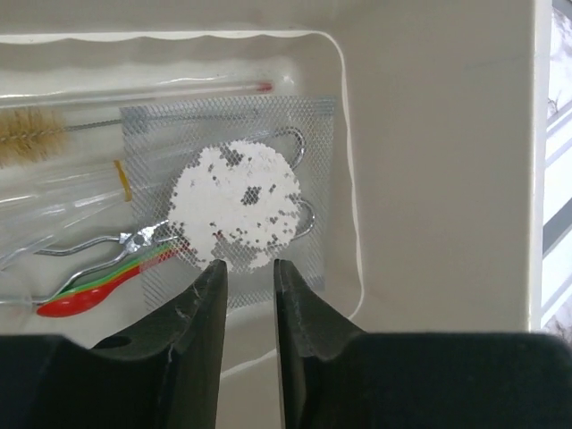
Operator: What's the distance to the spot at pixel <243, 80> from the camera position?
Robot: 23.4 cm.
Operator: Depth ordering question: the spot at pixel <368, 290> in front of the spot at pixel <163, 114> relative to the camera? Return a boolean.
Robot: False
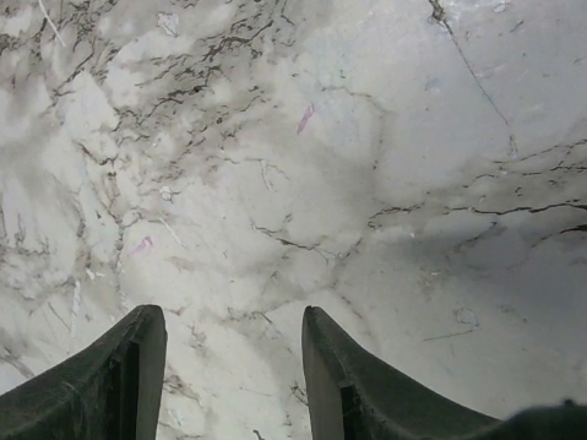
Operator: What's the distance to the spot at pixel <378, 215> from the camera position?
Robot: 16.4 cm.
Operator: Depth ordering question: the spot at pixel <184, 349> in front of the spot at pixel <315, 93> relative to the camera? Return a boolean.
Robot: False
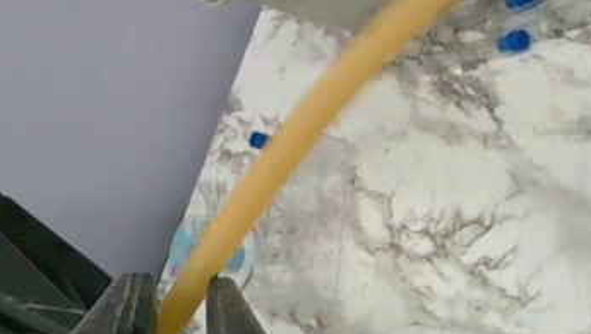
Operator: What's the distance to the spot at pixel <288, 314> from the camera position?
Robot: 61.0 cm.
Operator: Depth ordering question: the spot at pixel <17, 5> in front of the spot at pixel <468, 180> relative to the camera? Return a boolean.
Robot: False
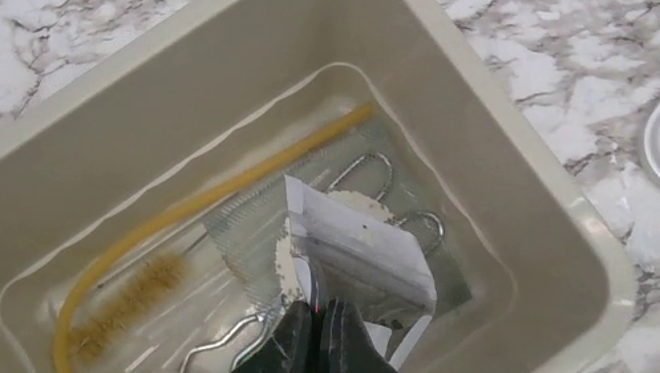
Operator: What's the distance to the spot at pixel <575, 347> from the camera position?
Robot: 21.4 cm.
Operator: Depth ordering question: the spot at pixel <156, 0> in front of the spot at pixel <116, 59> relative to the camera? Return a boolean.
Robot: False
